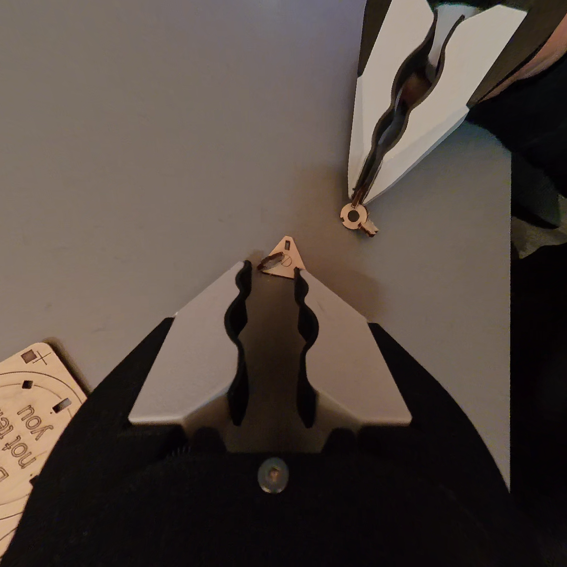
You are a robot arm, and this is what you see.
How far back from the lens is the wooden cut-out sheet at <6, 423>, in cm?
10
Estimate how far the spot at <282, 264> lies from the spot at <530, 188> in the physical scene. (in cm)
40
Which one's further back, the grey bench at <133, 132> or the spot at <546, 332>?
spot at <546, 332>
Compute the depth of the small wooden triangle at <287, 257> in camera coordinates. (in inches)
6
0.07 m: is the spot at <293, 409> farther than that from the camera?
Yep.
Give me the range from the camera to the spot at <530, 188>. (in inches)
14
